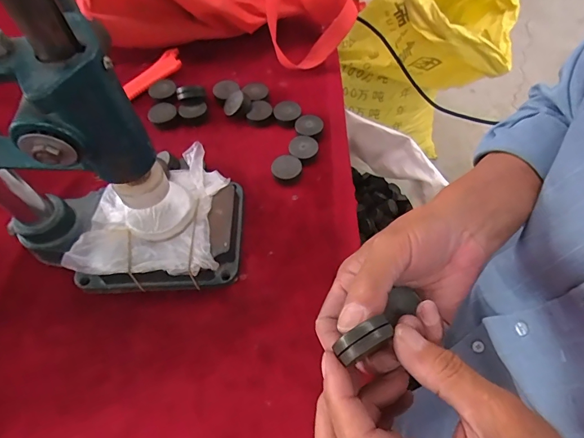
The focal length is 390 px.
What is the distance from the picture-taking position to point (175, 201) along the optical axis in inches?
14.18

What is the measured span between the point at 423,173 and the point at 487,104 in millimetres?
1137

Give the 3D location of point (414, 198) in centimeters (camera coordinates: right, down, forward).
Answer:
(22.9, -3.8, 70.5)

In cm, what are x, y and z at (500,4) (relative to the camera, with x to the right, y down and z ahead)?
(50.0, -51.3, 89.4)

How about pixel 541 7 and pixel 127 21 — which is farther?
pixel 541 7

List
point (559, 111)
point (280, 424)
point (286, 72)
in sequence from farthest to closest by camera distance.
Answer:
point (286, 72)
point (559, 111)
point (280, 424)

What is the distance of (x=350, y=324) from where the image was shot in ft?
0.709

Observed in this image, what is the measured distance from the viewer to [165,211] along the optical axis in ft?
1.164

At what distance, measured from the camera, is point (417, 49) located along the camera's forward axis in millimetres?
890

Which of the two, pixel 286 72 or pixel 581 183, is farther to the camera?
pixel 286 72

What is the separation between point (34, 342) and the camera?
0.351 metres

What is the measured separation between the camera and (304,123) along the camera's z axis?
1.506 feet

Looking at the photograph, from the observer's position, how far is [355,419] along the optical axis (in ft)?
0.576

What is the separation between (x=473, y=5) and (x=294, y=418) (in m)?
1.131

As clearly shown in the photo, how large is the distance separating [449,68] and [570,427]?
33.01 inches

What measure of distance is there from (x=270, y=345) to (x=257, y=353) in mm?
12

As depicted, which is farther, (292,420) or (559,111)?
(559,111)

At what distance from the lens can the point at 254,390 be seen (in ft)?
1.045

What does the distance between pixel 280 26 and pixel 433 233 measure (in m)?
0.398

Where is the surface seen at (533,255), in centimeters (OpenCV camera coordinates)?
(19.2, 3.0, 29.6)

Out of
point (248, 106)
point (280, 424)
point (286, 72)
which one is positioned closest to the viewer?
point (280, 424)

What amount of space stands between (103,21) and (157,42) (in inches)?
2.56

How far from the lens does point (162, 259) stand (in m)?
0.346
